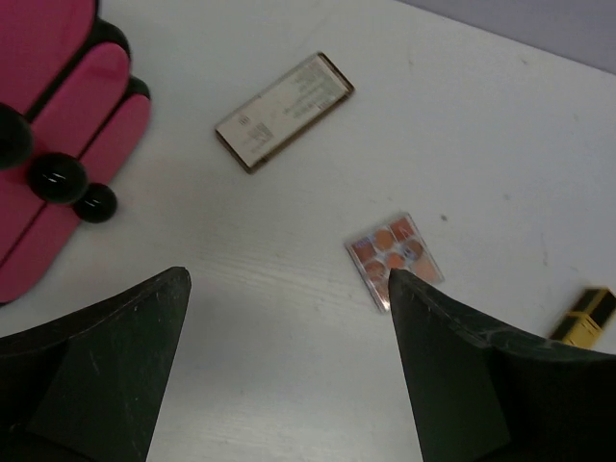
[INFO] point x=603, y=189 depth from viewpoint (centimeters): 39.5
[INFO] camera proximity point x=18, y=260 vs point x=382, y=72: point x=18, y=260
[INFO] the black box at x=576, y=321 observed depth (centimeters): 34.3
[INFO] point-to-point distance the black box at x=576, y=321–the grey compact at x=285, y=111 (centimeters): 32.8
